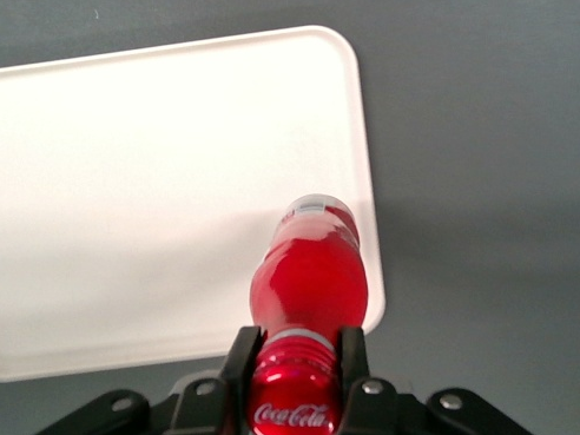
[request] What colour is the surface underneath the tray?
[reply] Dark grey
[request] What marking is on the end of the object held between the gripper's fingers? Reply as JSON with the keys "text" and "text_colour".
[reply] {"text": "Coca-Cola", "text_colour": "white"}
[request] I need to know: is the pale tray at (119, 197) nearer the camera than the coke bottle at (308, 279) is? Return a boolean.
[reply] False
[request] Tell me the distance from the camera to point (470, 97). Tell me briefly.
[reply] About 372 mm.
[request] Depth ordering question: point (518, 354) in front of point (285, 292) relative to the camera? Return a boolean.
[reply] False
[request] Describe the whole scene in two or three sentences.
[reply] A black gripper at the bottom of the view is holding a red bottle. The far end of the bottle is over the corner of a pale, rounded rectangular tray. The tray lies on a plain, darker surface.
